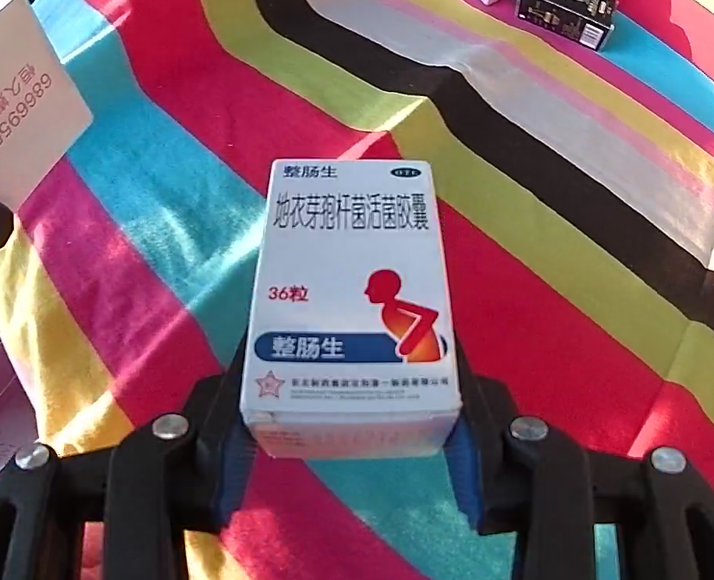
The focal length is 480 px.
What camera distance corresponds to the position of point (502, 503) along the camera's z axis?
0.229ft

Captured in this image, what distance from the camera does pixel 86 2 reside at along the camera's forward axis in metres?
0.25

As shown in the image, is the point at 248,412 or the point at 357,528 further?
the point at 357,528

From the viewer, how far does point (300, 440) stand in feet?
0.31

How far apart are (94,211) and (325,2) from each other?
0.24m

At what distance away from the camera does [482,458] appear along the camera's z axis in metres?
0.08

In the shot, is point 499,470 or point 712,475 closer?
point 499,470

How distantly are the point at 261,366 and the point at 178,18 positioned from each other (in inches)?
10.70

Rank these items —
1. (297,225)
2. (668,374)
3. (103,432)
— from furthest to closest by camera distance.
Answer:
(668,374)
(103,432)
(297,225)

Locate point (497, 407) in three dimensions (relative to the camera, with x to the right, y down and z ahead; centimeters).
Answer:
(2.7, 2.3, 8.9)

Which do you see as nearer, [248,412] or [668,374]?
[248,412]

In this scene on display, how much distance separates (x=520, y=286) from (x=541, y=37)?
26.2 centimetres

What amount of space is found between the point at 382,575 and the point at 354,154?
185mm

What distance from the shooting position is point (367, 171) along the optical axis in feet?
0.38

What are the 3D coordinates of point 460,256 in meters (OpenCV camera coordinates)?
(0.047, -0.015, 0.218)

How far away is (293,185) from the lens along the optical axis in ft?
0.37

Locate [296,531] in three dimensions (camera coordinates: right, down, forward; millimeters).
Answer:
(-20, 85, 151)

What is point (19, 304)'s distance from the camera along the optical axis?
182mm

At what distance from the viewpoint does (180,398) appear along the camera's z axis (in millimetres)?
166

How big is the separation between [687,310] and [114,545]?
0.26 meters

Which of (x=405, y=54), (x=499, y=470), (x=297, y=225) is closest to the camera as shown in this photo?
(x=499, y=470)

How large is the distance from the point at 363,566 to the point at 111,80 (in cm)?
28.2

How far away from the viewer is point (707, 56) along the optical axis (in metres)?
0.32
